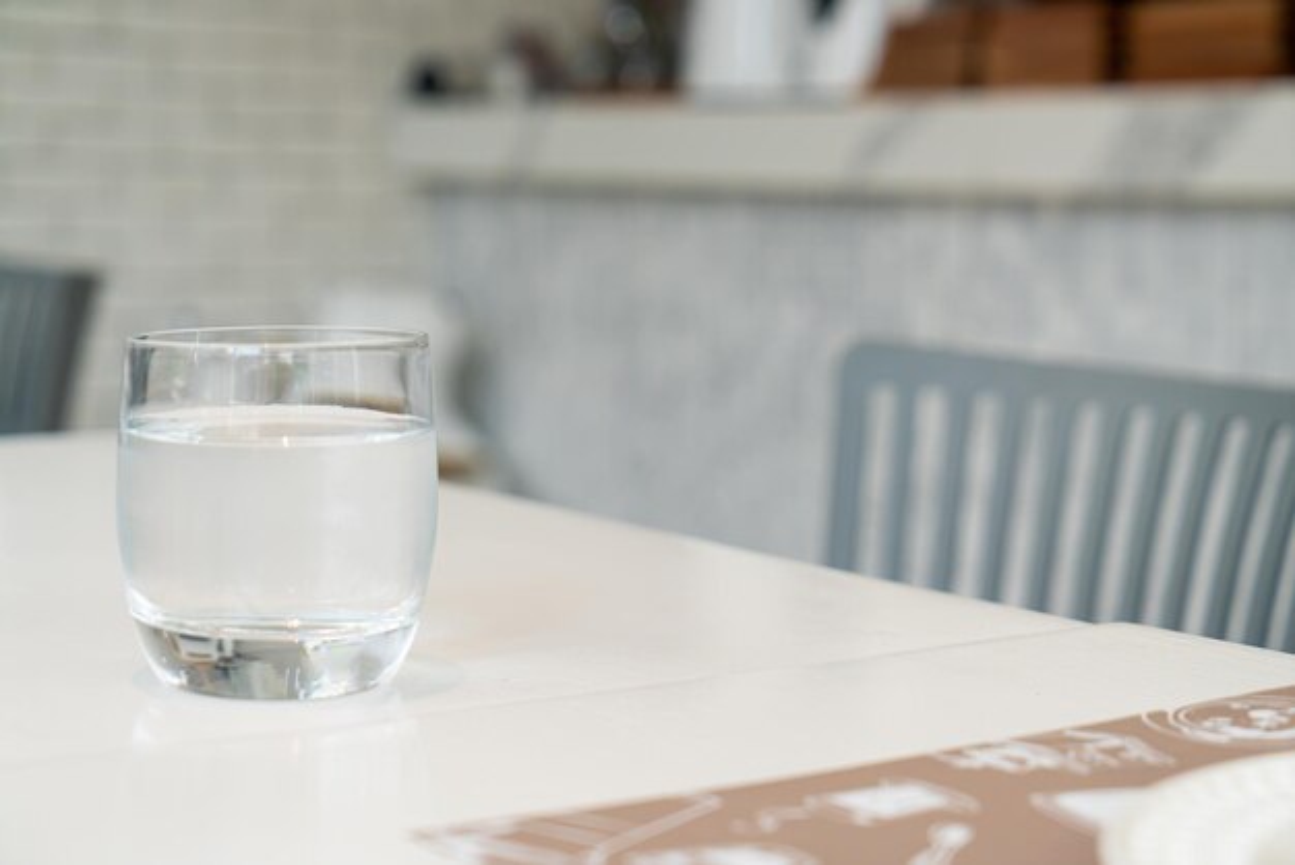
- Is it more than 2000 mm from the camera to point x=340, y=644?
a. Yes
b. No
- b. No
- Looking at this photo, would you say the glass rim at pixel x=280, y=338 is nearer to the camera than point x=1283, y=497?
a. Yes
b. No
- a. Yes
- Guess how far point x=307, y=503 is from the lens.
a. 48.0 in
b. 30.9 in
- b. 30.9 in
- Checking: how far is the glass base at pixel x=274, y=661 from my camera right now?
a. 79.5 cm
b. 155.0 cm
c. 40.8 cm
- a. 79.5 cm
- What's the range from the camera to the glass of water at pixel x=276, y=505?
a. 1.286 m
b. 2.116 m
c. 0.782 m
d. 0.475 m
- c. 0.782 m
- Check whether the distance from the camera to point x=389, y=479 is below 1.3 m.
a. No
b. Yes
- b. Yes
